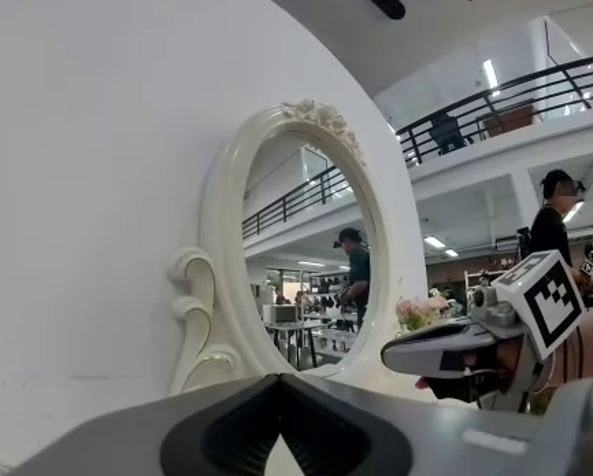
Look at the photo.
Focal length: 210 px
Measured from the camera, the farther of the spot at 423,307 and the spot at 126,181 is the spot at 423,307.
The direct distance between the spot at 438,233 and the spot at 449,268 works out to 1528 mm.
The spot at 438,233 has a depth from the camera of 4540 mm.
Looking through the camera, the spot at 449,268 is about 5235 mm away.
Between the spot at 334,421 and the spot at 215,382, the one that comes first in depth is the spot at 334,421.
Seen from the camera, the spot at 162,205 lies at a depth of 272 mm.
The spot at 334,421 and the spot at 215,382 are 237 mm apart.
